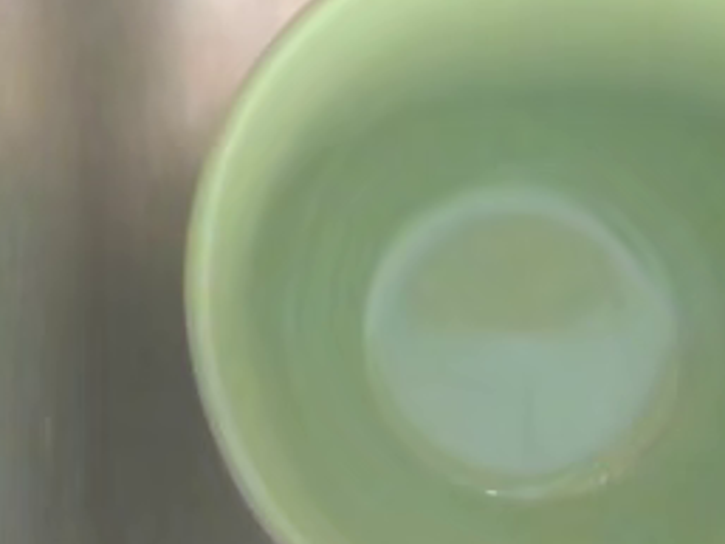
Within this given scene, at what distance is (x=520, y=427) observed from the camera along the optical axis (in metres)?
0.398

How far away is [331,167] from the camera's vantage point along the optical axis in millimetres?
360

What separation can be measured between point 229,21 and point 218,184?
10.9 cm

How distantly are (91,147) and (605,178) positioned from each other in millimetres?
120

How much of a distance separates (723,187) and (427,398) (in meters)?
0.082

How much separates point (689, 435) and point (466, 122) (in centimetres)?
8.9

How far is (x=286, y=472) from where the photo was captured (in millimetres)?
335

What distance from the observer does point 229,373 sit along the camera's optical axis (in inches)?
12.82

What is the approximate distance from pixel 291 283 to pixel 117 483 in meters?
0.073

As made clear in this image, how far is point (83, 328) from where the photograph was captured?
0.391m

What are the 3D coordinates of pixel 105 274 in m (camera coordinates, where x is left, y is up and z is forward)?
(0.061, -0.001, 0.400)

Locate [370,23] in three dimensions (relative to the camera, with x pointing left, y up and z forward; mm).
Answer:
(-2, 49, 337)

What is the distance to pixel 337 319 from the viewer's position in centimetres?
38.5

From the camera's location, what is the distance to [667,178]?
0.385 m

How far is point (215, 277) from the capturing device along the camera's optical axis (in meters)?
0.324

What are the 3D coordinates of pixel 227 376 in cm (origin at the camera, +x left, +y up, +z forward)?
(2.6, -2.0, 32.4)

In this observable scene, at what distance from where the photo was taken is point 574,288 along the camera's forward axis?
402mm
